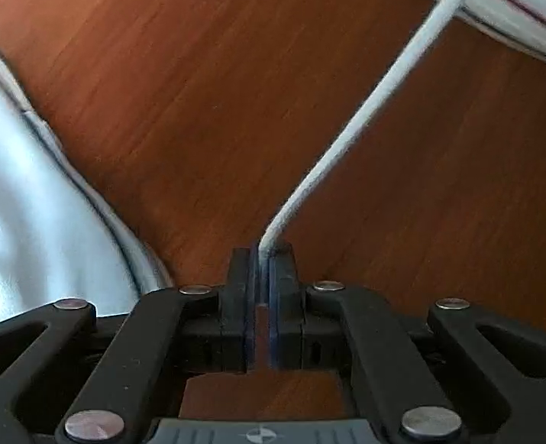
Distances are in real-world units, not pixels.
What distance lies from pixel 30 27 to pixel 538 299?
25.3 centimetres

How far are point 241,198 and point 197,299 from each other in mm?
111

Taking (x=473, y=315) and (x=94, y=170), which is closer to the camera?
(x=473, y=315)

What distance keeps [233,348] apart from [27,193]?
10.7 centimetres

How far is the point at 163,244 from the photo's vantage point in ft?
0.720

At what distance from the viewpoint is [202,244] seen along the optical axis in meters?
0.217

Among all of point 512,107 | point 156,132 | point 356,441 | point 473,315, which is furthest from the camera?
point 156,132

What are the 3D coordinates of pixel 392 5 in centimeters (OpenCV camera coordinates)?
(5.0, -8.8, 22.1)

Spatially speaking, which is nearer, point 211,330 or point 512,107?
point 211,330

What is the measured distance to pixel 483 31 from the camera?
0.697 feet

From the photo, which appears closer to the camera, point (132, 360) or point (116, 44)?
point (132, 360)

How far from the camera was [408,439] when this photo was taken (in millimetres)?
62

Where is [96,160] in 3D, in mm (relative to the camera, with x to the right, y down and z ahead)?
(-73, -24, 230)

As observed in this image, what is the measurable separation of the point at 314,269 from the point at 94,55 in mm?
134

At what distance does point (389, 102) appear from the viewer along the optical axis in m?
0.215

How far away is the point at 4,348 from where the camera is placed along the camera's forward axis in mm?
86

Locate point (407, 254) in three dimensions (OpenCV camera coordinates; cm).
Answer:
(4.8, 1.3, 20.5)

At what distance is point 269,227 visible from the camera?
0.211 m

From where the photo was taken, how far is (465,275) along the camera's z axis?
0.200 meters

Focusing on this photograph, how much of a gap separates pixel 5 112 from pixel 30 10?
8.4cm

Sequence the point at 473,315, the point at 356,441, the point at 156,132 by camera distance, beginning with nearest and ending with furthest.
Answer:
the point at 356,441 < the point at 473,315 < the point at 156,132

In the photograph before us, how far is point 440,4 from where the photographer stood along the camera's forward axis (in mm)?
201

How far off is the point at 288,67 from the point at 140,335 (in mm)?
159
